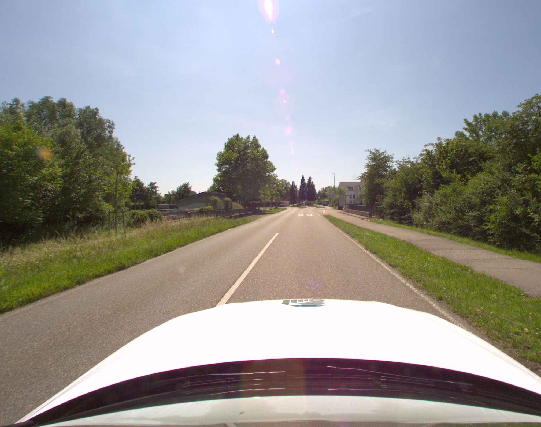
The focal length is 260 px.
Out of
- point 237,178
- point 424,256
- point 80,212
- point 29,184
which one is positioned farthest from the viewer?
point 237,178

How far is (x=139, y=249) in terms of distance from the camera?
8.40 meters

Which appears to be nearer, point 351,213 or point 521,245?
point 521,245

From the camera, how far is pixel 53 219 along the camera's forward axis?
71.0ft

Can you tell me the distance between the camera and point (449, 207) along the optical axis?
13.3 metres

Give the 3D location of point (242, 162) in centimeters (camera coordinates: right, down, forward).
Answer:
(-391, -745, 3888)

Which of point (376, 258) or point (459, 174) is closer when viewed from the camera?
point (376, 258)

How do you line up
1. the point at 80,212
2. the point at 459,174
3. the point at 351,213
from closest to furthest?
the point at 459,174, the point at 80,212, the point at 351,213

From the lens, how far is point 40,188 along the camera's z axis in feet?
66.1

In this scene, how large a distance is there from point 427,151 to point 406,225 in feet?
18.9

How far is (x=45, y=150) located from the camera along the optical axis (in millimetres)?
17205

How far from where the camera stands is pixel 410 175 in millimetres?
18749

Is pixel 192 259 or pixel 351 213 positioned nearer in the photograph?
pixel 192 259

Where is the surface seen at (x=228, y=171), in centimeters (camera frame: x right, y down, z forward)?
(-635, -663, 4196)

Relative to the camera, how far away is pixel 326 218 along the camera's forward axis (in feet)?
75.4

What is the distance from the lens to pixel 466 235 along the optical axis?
11.5 m

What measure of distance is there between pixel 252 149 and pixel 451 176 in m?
32.2

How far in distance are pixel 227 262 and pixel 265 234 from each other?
5.54m

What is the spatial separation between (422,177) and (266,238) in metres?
14.6

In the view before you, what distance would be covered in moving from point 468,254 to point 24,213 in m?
22.2

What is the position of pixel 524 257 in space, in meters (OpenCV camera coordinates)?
(7.03, 1.23, 6.49)

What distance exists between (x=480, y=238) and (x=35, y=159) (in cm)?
2395

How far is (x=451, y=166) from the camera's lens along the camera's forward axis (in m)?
15.9
